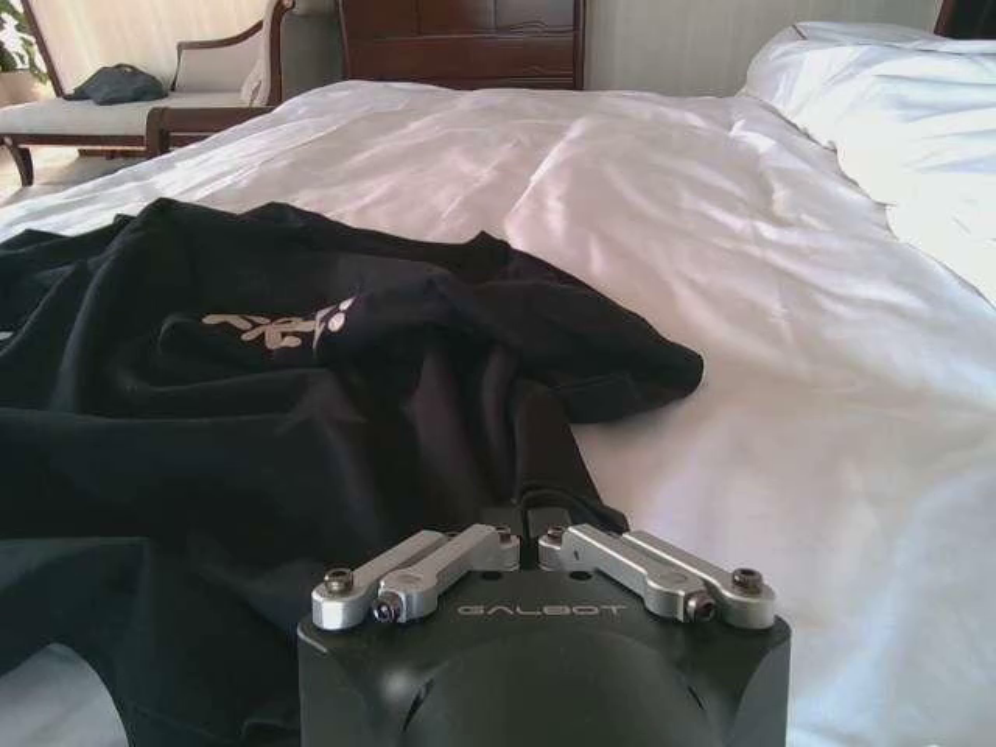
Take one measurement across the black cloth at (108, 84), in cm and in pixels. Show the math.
Physical size ≈ 42.2 cm
Opposite edges: (77, 88), (158, 80)
Size in the image = √((158 - 77)² + (88 - 80)²) = 81 px
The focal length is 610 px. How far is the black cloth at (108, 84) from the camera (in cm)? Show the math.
Distance from the camera = focal length · physical size / size in the image = 610 · 42.2 / 81 = 317.8 cm
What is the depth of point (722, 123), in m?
1.026
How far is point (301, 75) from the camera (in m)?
2.781
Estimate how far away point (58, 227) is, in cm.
66.0
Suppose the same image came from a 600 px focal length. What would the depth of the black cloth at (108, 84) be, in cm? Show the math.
Distance from the camera = focal length · physical size / size in the image = 600 · 42.2 / 81 = 312.6 cm
